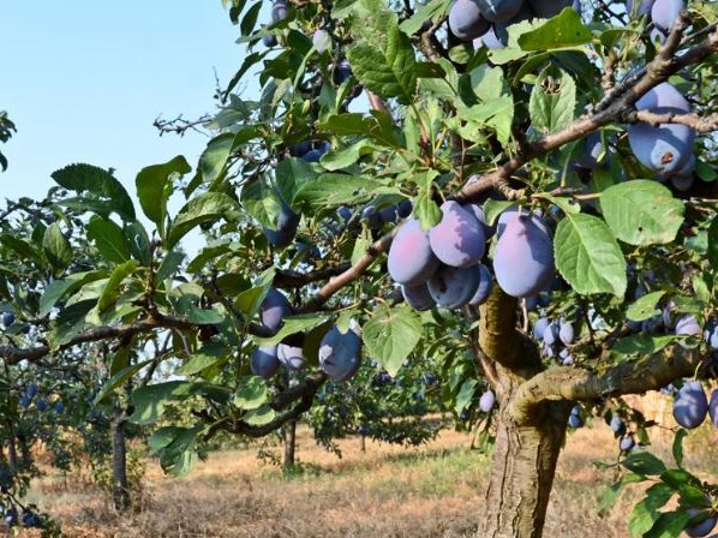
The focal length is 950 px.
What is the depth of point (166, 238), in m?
0.665
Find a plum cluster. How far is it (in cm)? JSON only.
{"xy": [464, 255], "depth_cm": 57.5}
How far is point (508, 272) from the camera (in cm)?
58.2
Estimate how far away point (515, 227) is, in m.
0.578
